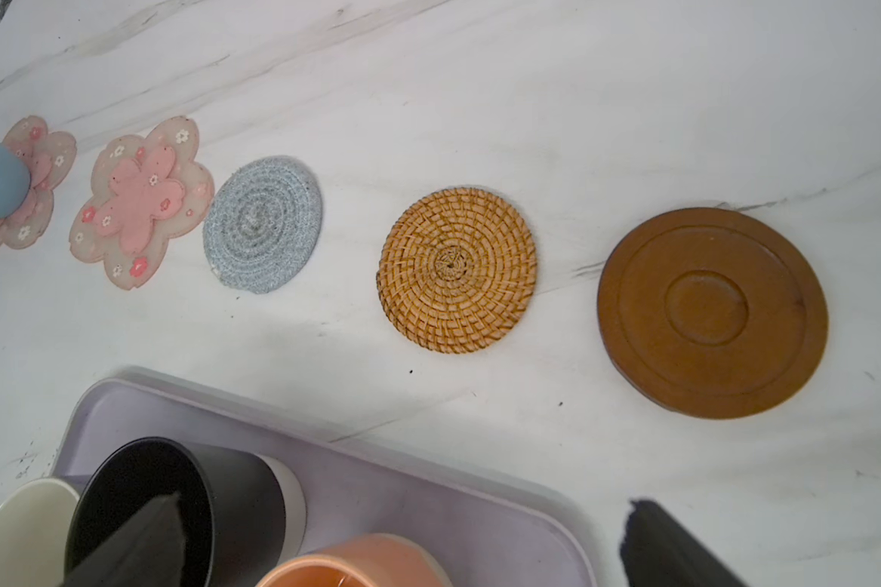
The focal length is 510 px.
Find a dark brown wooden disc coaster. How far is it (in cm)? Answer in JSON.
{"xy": [713, 313], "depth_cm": 27.6}
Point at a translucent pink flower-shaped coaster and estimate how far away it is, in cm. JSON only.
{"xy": [39, 183], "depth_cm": 51.5}
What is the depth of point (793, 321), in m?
0.260
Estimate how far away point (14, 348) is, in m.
0.451
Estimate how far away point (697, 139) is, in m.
0.315
